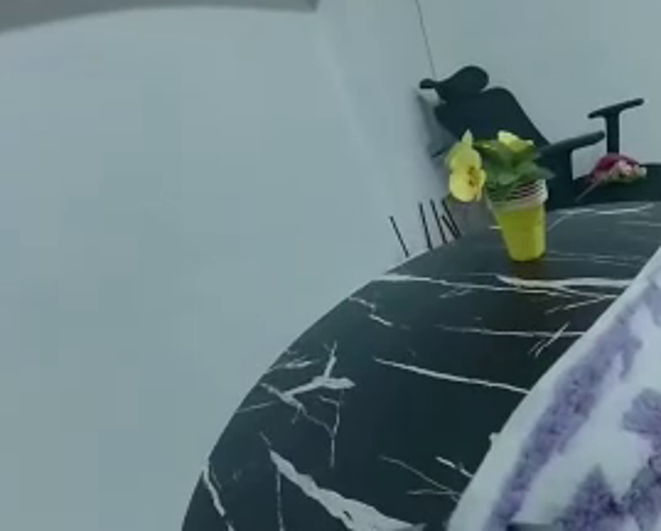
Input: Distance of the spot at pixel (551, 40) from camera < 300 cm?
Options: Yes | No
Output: Yes
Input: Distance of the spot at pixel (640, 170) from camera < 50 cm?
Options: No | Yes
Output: No
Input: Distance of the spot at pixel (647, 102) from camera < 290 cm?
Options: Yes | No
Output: Yes
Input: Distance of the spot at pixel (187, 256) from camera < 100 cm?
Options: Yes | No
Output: Yes
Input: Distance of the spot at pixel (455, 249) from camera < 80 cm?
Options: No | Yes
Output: Yes
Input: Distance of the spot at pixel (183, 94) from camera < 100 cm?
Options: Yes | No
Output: Yes
